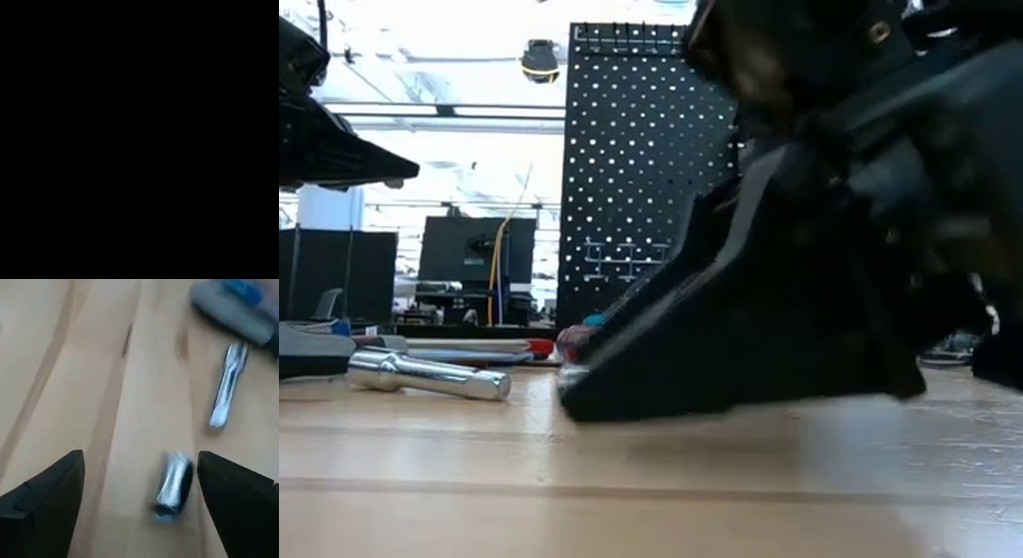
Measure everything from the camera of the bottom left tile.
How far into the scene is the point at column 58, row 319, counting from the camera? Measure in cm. From the lens, the point at column 58, row 319 is about 17.5 centimeters away.
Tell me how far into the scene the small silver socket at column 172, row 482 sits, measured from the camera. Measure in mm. From where the picture was taken, the small silver socket at column 172, row 482 is about 110 millimeters away.
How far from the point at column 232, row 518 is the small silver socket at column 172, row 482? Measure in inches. The distance separating the small silver socket at column 172, row 482 and the point at column 232, row 518 is roughly 1.2 inches.
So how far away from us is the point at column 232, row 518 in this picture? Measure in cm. Measured from the camera, the point at column 232, row 518 is 8.2 centimeters away.
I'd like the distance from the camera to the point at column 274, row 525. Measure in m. Measured from the camera, the point at column 274, row 525 is 0.064 meters away.
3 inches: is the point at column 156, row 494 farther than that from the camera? Yep.
